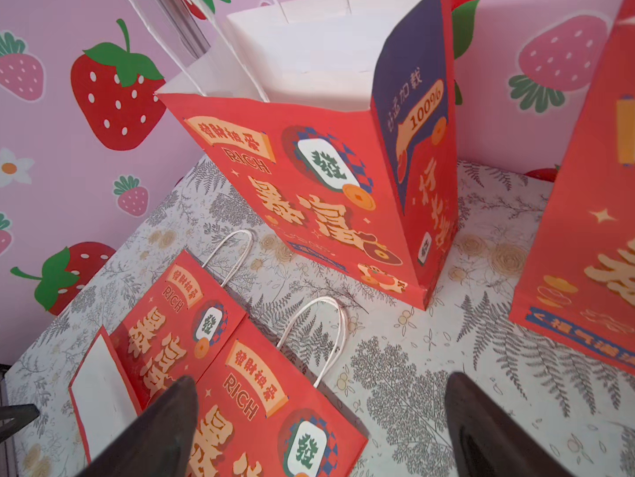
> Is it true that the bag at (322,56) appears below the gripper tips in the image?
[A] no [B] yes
[A] no
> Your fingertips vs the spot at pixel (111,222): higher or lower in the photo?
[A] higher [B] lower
[B] lower
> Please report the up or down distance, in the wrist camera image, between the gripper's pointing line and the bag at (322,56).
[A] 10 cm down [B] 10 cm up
[B] 10 cm up
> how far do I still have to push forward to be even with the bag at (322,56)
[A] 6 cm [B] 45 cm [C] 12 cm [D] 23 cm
[D] 23 cm
